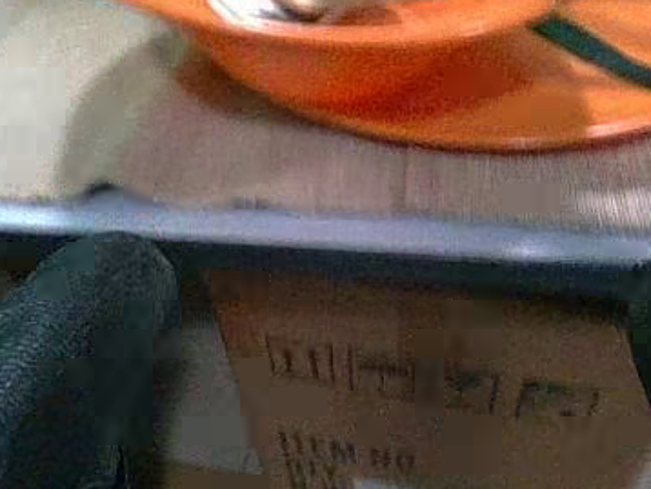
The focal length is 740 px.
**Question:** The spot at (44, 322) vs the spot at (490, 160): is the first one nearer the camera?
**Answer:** Yes

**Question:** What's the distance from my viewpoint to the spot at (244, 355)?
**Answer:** 568mm

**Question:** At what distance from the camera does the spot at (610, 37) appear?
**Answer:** 301mm

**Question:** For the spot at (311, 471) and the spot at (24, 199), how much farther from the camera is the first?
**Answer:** 423mm

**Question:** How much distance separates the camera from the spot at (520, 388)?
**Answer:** 515mm

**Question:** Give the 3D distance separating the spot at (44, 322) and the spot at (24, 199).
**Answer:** 211mm

